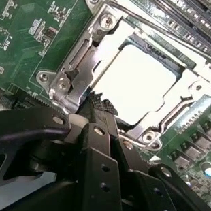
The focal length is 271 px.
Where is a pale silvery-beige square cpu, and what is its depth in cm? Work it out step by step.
Pixel: (137, 82)
Edges: (117, 109), (155, 59)
Apparent span = sqrt((155 - 117)**2 + (109 - 59)**2) = 63 px
True span ~ 3.8 cm
Depth = focal length * true span / apparent span = 271 * 3.8 / 63 = 16.3 cm
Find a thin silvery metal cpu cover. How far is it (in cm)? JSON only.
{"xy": [86, 54], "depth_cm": 15.8}
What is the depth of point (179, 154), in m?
0.196
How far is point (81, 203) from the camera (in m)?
0.073
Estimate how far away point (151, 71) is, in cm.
15.9
